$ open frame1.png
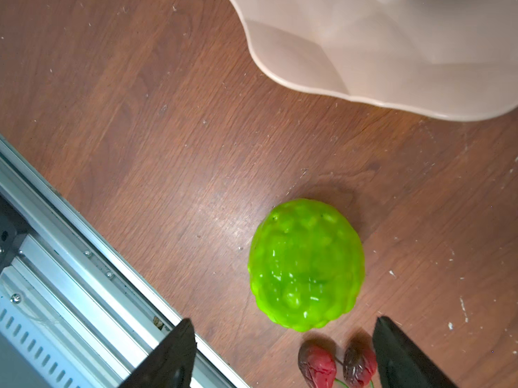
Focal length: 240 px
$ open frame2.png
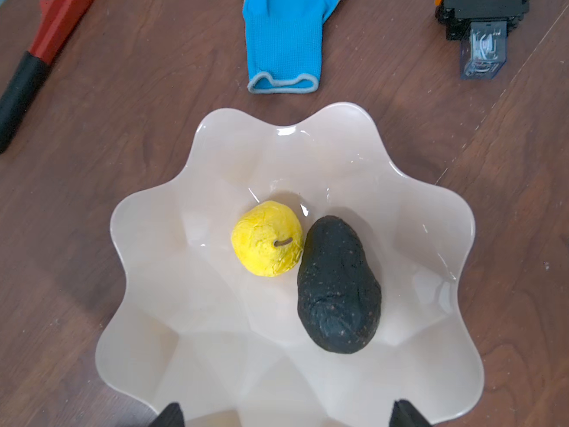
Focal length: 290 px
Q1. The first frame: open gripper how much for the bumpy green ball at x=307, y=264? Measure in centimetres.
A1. 7.1 cm wide.

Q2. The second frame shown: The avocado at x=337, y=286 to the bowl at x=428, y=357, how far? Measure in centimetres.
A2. Approximately 7.2 cm.

